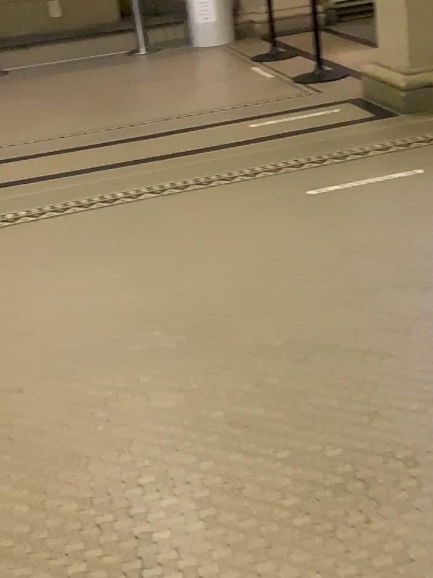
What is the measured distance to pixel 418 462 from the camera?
2.36 meters

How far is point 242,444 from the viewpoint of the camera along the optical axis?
2.55 m

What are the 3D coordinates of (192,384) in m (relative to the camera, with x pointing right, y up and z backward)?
(-0.07, -0.28, -2.89)

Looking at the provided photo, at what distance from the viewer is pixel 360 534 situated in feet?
7.01

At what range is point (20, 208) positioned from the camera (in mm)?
4905

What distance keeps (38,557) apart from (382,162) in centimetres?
316

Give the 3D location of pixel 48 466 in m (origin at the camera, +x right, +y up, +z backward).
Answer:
(-0.44, -0.46, -2.57)

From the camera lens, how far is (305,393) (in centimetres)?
275

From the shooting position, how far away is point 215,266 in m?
3.77

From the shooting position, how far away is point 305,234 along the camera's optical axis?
397 centimetres

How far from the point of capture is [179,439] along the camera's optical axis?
261 cm

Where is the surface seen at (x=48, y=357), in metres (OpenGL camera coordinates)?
(-0.56, -0.22, -3.20)

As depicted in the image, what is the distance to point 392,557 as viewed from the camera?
2.05 meters
